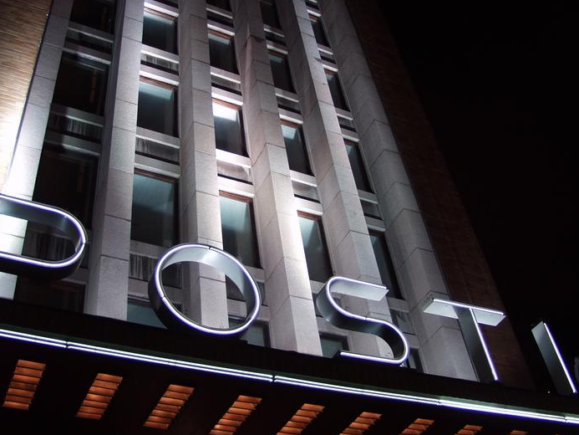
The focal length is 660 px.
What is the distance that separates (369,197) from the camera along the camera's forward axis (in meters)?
23.8

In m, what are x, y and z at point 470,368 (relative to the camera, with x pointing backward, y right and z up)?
(-18.33, 5.05, -4.20)

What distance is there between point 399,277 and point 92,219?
10.0 m

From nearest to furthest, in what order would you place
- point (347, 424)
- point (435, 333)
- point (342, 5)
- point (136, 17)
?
1. point (347, 424)
2. point (435, 333)
3. point (136, 17)
4. point (342, 5)

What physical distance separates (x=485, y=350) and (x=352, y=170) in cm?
1097

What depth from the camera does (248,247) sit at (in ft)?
66.7

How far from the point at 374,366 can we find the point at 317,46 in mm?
18187

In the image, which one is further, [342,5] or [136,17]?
[342,5]

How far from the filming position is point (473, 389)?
45.5ft

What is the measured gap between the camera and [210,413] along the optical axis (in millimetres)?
12391

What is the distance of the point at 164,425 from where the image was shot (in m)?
12.4

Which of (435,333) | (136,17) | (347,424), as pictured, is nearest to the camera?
(347,424)

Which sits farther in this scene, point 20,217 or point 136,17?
point 136,17

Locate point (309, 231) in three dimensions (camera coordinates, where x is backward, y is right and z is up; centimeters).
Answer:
(-2203, 67, -46)

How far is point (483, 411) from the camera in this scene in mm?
13750

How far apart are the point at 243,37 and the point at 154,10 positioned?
370cm

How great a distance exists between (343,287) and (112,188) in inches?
258

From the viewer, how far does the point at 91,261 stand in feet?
53.2

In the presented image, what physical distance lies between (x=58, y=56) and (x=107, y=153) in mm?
4503

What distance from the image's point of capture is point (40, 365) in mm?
10900

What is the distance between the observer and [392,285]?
2176 centimetres

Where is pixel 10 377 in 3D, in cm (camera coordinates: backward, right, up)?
(-1094, -467, -268)
